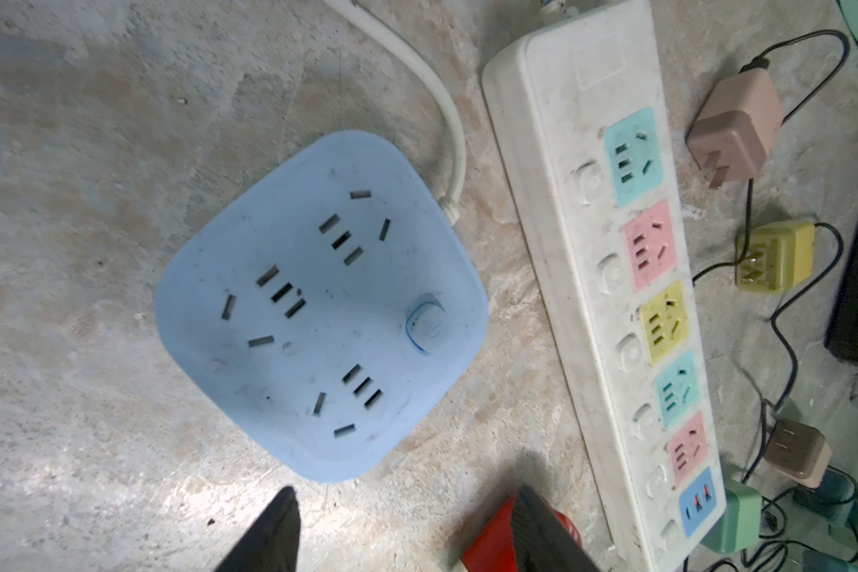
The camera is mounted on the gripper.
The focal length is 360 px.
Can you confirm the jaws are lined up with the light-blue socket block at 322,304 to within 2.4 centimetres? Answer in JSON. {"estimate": false}
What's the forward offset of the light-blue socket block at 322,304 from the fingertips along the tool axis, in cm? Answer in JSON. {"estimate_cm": 4.1}
